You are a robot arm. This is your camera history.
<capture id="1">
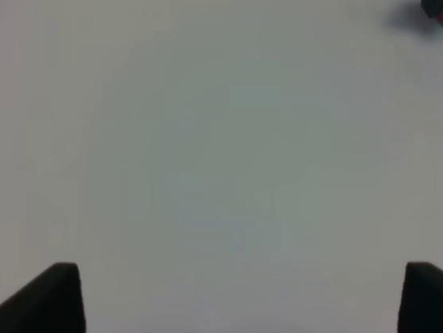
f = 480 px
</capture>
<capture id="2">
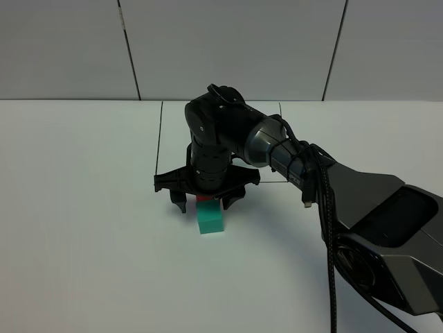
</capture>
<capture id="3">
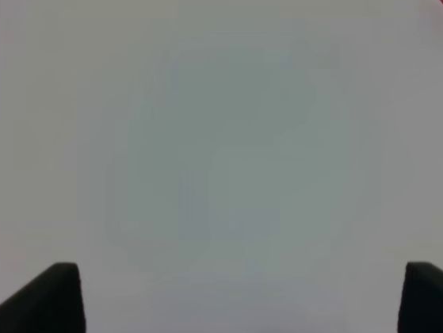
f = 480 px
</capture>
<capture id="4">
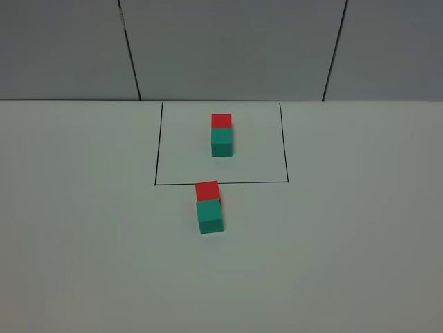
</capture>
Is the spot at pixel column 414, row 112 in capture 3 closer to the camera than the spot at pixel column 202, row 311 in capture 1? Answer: No
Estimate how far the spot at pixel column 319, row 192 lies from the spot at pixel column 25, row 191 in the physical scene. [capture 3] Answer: 22.3 cm
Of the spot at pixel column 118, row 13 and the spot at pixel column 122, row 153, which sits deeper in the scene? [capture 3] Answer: The spot at pixel column 118, row 13
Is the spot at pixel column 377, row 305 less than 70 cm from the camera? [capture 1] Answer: Yes
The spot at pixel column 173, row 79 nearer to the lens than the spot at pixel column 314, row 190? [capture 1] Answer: No
